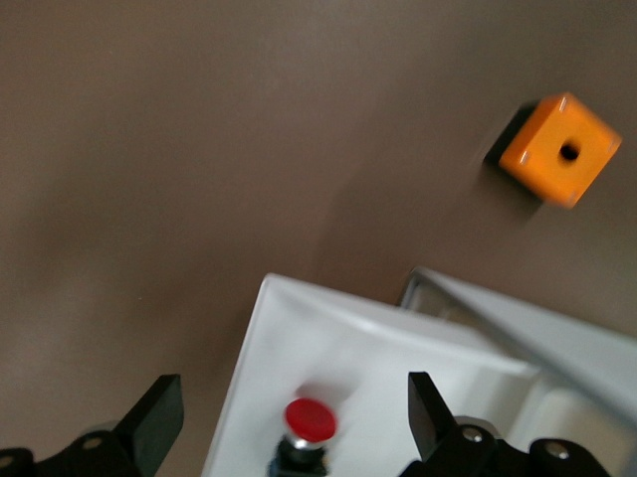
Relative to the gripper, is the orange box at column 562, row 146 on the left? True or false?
False.
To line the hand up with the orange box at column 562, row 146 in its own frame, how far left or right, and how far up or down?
Right by 247 mm; up by 126 mm.
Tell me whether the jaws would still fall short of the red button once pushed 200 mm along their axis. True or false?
False.
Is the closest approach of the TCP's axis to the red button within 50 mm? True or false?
False.
